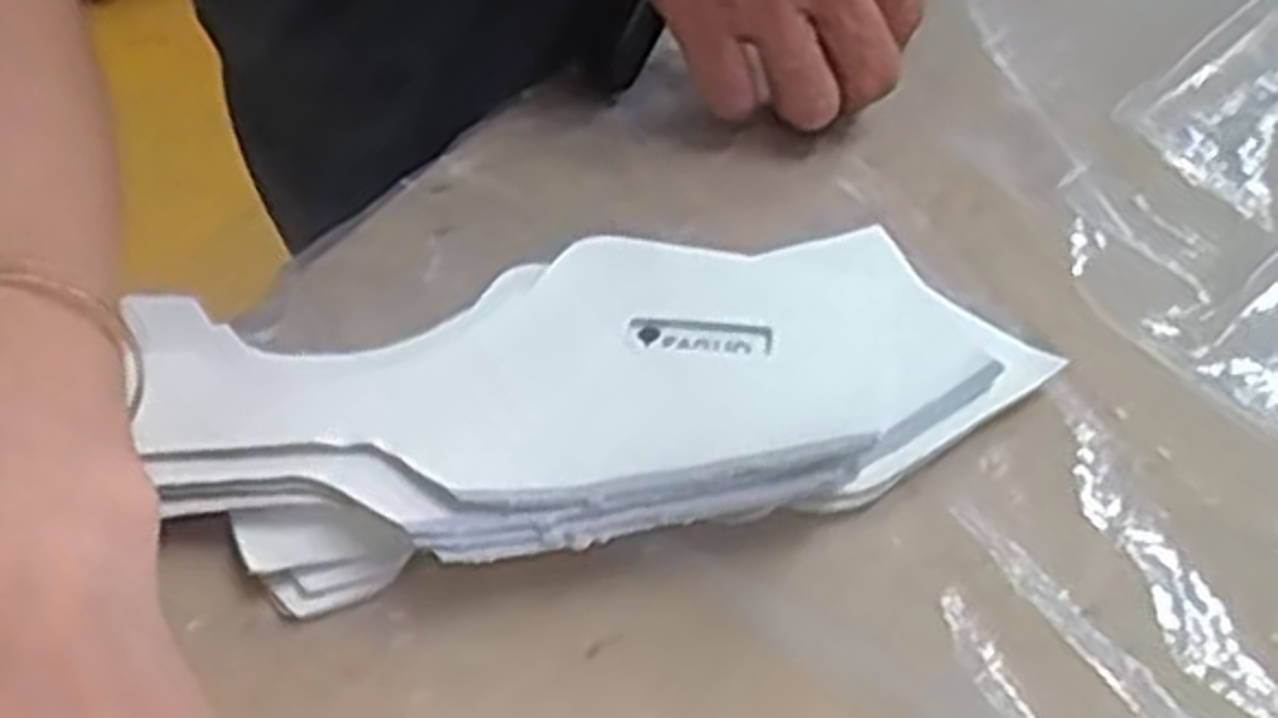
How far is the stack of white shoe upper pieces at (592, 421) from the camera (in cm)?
33.4
